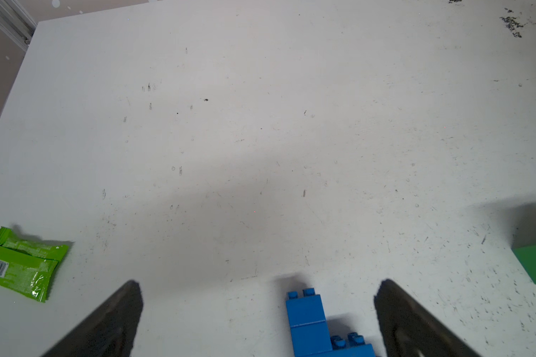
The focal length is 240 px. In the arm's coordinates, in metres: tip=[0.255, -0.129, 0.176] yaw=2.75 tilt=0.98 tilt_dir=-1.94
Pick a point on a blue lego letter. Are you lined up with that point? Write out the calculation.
Blue lego letter: pixel (319, 335)
Spot straight below the gripper: (264, 295)
Error right in the image ≈ 0.046 m
Error up in the image ≈ -0.028 m
Image right, in the arm's axes = (cos(yaw), sin(yaw)) = (cos(2.75), sin(2.75)) = (-0.924, 0.382)
Image up, in the arm's axes = (-sin(yaw), cos(yaw)) = (-0.382, -0.924)
Move = error right * image right + error up * image up = 0.046 * (-0.924, 0.382) + (-0.028) * (-0.382, -0.924) = (-0.032, 0.043) m
New position = tip + move = (0.255, -0.129) + (-0.032, 0.043) = (0.223, -0.086) m
Distance to move = sqrt((-0.032)^2 + 0.043^2) = 0.054 m
Lined up (within 0.02 m)? 0.054 >= 0.02, so no
